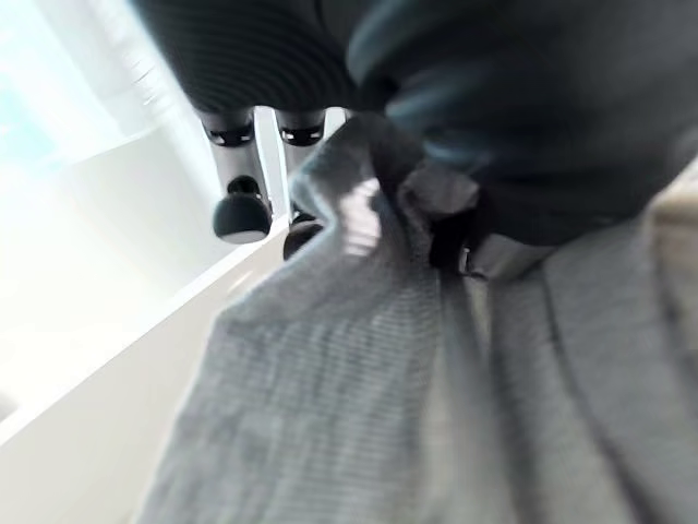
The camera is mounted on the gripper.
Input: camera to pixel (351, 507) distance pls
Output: Approximately 6.2 cm.
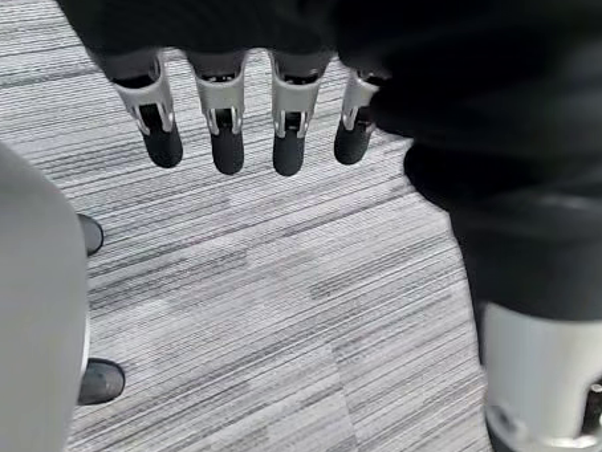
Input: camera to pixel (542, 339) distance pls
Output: Approximately 6.1 cm.
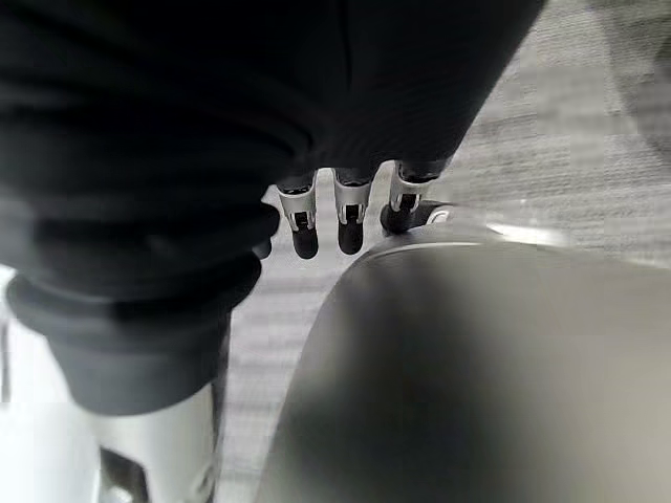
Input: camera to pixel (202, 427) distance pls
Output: Approximately 8.7 cm.
